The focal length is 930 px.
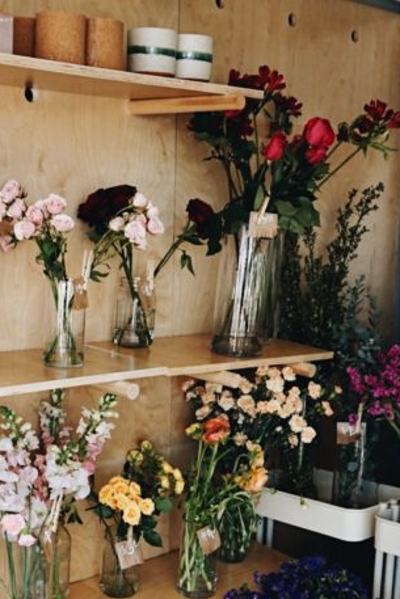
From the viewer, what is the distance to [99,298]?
248 cm

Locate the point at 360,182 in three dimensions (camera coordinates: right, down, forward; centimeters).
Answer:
(55, -40, 336)

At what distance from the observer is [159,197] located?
2627 millimetres

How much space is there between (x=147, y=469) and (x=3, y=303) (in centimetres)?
59

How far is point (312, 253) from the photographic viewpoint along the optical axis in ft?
10.3

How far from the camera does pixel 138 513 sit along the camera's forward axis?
226 centimetres

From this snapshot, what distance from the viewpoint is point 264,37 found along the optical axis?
2.92 meters

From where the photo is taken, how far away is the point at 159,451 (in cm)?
273

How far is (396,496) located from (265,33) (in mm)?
1432

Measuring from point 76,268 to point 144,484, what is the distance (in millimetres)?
593

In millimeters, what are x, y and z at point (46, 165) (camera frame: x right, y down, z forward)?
(-378, -326, 2317)

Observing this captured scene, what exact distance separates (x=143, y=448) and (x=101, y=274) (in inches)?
18.9

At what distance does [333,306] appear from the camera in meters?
2.97

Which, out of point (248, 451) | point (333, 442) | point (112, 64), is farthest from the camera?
point (333, 442)

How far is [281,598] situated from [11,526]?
2.86 feet

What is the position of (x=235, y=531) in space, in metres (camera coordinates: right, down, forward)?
(0.11, 0.68, 2.70)

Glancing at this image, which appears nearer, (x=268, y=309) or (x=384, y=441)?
(x=268, y=309)

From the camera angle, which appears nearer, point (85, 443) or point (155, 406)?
point (85, 443)

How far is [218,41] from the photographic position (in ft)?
9.07

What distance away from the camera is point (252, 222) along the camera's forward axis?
7.98ft

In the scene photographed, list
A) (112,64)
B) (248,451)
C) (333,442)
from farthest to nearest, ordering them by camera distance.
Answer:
(333,442), (248,451), (112,64)

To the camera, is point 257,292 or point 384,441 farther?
point 384,441

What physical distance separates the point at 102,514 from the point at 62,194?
81cm
